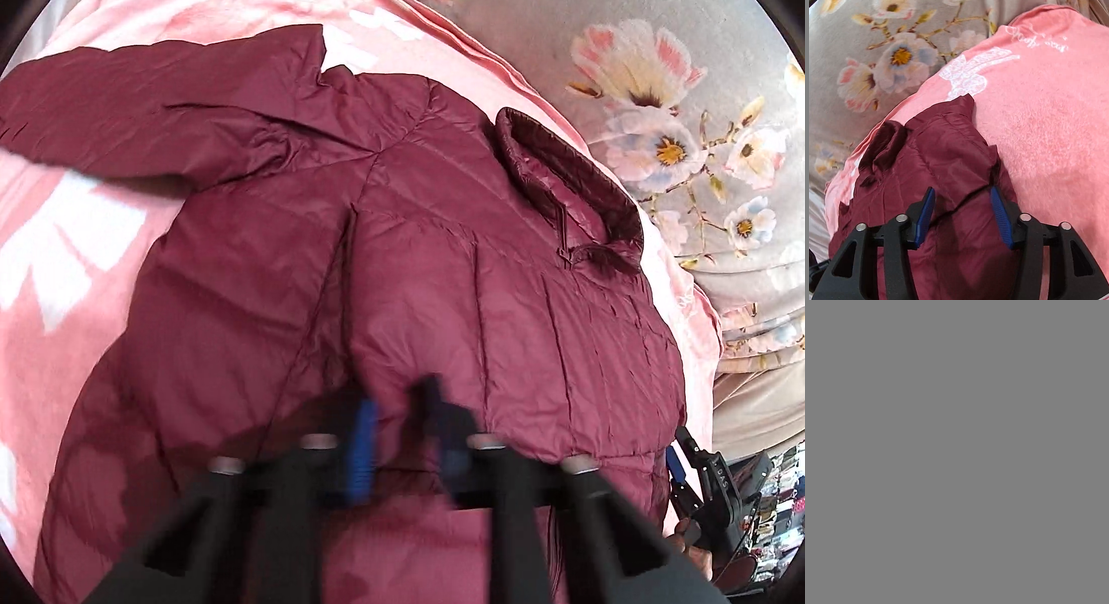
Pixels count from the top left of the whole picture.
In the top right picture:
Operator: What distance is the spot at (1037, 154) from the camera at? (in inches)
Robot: 4.8 in
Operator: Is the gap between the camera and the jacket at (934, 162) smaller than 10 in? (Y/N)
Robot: Y
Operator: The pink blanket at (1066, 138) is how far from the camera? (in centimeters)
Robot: 10.9 cm
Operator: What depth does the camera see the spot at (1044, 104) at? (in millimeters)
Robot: 146 mm
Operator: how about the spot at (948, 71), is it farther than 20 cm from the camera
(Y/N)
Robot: Y
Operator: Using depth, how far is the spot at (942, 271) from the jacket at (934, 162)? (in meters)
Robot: 0.116 m
